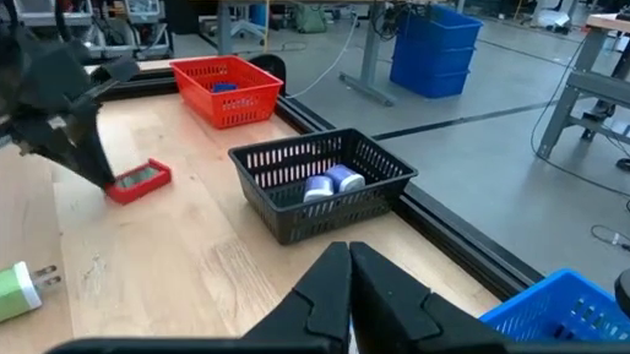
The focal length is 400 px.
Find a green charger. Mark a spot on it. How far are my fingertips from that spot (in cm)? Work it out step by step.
Where the fingertips would meet: pixel (347, 256), depth: about 10.9 cm
Green charger: pixel (3, 292), depth: about 25.9 cm
Forward = object depth - fingertip depth = 25.9 - 10.9 = 15.0 cm
Right of the fingertips: about -21.2 cm
Down from the fingertips: about 5.0 cm
Total distance = sqrt(forward^2 + right^2 + down^2) = sqrt(15.0^2 + (-21.2)^2 + 5.0^2) = 26.4 cm
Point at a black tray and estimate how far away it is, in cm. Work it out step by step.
Location: (277, 163)
Opposite edges: (247, 200), (391, 155)
Apparent size = sqrt((391 - 247)^2 + (200 - 155)^2) = 151 px
True size: about 15.3 cm
Depth = focal length * true size / apparent size = 400 * 15.3 / 151 = 40.5 cm
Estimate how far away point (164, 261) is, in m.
0.33
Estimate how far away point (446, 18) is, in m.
2.73
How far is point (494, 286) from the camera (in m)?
0.33
